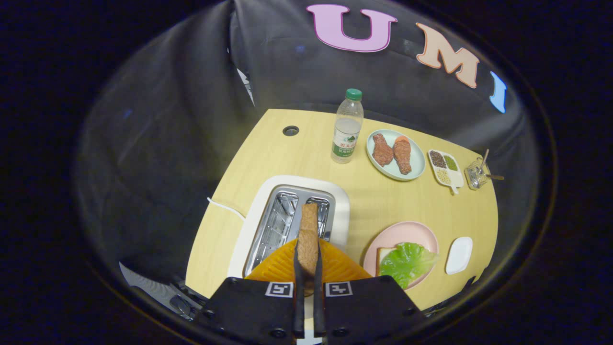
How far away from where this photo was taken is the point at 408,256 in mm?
261

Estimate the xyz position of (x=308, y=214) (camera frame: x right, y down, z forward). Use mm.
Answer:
(-2, 36, 135)

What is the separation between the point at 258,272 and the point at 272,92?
810 mm

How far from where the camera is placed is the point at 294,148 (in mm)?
491

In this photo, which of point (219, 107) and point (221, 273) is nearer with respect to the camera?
point (221, 273)

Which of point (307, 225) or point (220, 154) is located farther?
point (220, 154)

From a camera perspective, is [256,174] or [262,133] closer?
[256,174]

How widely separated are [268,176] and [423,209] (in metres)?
0.45

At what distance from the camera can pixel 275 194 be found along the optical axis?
21.1 cm

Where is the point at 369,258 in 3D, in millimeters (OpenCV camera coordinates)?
(124, 194, 274)

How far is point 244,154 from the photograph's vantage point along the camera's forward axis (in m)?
0.49

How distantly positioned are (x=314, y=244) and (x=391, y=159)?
0.42 meters

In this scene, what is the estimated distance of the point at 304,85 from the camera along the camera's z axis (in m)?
0.59

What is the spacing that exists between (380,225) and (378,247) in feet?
0.22

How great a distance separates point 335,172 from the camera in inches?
17.01

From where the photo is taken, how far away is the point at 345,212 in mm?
189

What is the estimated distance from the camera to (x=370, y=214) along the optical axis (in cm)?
35.4

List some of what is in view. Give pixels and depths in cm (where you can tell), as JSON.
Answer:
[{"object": "small white tray", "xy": [459, 255]}, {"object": "pink plate", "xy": [407, 232], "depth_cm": 30.3}, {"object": "small divided dish", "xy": [445, 168], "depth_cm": 41.1}, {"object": "wire basket", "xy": [475, 175]}, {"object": "pale green plate", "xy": [416, 167], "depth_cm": 42.2}, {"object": "white toaster", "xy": [258, 211], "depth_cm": 19.7}]
